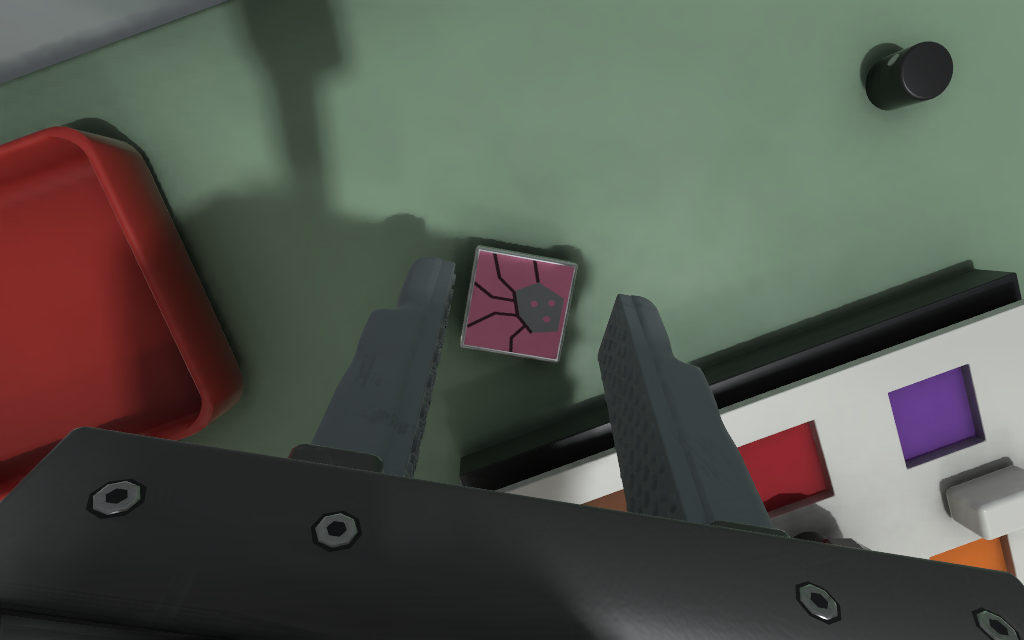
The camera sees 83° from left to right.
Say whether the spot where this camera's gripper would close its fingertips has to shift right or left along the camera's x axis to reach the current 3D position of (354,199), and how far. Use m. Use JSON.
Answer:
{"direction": "left", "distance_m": 0.055}

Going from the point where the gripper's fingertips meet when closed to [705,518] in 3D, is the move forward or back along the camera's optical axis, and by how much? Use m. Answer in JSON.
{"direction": "back", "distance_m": 0.065}

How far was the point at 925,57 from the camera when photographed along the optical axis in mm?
175

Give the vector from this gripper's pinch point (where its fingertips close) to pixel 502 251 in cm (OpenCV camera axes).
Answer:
(-0.7, -1.8, 2.6)

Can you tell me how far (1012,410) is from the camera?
180 mm

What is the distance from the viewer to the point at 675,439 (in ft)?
0.335

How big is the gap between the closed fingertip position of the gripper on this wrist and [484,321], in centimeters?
3.2

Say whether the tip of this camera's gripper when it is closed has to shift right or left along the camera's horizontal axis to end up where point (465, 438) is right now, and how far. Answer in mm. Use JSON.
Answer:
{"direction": "left", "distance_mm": 21}

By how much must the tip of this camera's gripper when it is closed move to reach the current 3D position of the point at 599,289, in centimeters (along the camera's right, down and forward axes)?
(2.5, -0.8, 4.3)

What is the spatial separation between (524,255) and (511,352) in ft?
0.100

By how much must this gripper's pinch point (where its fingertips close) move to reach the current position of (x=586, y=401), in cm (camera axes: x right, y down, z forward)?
(2.1, 3.1, 4.9)

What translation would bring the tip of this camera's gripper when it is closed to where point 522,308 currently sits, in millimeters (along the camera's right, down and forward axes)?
(-1, -1, 29)

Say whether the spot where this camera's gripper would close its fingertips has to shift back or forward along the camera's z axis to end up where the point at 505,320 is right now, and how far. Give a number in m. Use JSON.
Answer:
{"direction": "forward", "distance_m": 0.029}

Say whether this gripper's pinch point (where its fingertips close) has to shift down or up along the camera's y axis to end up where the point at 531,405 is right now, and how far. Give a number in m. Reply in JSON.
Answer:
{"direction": "down", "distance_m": 0.032}

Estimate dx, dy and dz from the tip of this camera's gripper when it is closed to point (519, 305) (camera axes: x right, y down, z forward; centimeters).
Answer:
(-0.2, -0.2, 2.8)

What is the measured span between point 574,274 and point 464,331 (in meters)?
0.038

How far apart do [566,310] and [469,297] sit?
1.20 inches

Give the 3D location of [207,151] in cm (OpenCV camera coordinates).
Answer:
(-9.5, -5.2, 18.2)

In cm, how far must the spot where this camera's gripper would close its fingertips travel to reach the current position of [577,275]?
4.7

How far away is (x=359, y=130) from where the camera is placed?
0.184 meters
